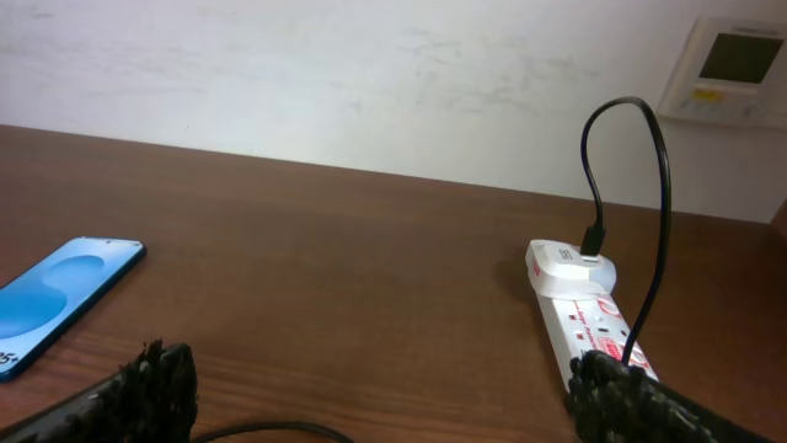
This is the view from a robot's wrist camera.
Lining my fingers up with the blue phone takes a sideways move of 0.274 m left.
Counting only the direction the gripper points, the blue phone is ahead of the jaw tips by 0.196 m.
